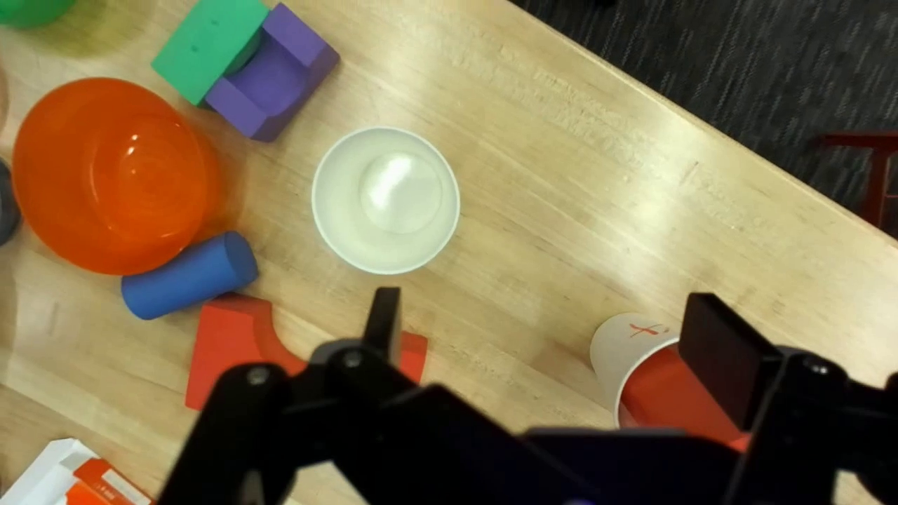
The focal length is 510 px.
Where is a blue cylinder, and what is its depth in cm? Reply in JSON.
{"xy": [189, 273], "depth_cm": 32.9}
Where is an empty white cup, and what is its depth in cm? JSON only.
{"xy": [386, 200], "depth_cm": 32.8}
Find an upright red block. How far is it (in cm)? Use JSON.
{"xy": [678, 393], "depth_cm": 26.5}
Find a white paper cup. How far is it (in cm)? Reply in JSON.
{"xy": [621, 350], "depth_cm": 31.5}
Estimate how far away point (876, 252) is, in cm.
36.5
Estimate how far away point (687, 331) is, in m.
0.16
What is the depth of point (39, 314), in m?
0.38
